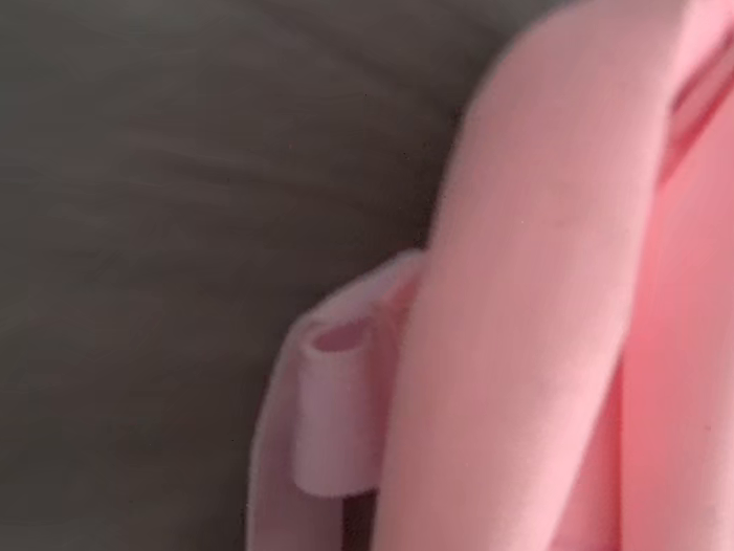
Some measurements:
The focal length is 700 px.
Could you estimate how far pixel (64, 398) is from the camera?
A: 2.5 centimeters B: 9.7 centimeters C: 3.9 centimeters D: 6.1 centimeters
B
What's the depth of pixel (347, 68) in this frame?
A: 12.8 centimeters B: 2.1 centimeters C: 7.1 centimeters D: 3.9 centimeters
A
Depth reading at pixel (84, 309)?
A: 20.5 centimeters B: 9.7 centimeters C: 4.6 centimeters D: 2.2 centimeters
B
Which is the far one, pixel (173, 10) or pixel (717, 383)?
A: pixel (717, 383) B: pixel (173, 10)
B
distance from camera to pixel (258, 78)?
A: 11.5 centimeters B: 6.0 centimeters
A
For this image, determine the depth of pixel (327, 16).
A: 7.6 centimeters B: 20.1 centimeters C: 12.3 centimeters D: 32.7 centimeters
C
